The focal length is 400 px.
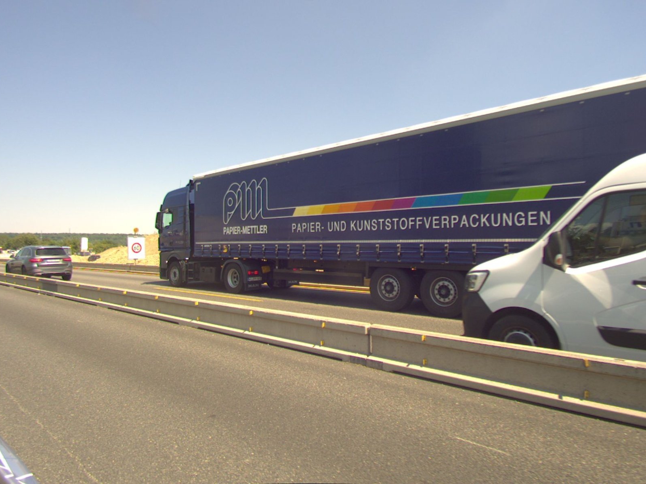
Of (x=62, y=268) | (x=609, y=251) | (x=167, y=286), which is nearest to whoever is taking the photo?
(x=609, y=251)

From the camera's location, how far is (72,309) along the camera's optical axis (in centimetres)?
986

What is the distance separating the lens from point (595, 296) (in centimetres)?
416

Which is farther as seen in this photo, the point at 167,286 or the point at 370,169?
the point at 167,286

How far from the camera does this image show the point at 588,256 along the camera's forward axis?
15.4 ft

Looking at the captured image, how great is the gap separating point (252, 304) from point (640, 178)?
974cm

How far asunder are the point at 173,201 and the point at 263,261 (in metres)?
5.56

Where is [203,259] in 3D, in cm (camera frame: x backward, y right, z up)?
(-1408, -422, -59)

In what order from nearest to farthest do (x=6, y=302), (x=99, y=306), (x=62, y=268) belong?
1. (x=99, y=306)
2. (x=6, y=302)
3. (x=62, y=268)

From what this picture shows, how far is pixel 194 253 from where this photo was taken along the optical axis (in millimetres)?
14208

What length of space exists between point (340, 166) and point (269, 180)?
2.61 meters

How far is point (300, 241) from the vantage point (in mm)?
10918

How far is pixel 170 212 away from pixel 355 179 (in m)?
8.50

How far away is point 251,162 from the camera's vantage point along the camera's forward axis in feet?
40.0

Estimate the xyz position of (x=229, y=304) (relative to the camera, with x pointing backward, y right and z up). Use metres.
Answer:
(-10.66, -2.50, -1.61)

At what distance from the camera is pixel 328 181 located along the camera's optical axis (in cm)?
1026

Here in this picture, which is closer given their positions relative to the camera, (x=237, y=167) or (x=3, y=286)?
(x=237, y=167)

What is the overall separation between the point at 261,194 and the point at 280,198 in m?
0.74

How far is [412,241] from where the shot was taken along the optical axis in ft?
28.7

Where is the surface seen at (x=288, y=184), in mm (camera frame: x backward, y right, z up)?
(-11217, -989, 1554)

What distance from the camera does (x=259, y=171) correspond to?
1197cm

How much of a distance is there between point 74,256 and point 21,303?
23.8 ft

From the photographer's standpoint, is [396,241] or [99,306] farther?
[99,306]
